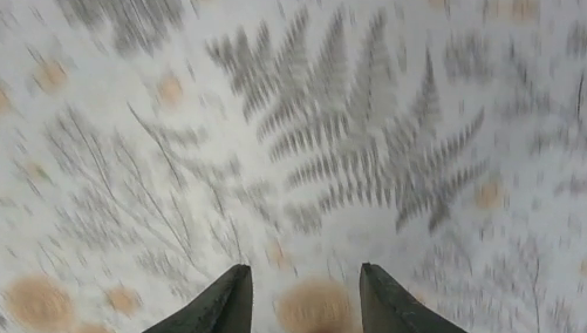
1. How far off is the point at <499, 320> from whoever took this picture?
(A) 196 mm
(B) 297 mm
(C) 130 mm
B
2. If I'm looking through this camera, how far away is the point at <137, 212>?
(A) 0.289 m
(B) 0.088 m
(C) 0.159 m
A
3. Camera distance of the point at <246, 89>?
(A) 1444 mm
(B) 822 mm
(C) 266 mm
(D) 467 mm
C
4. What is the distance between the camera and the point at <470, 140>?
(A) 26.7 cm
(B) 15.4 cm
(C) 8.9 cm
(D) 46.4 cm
A
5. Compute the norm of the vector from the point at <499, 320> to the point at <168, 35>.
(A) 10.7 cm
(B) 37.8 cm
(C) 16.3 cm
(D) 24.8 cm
D
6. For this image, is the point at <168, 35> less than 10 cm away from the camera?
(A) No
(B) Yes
A
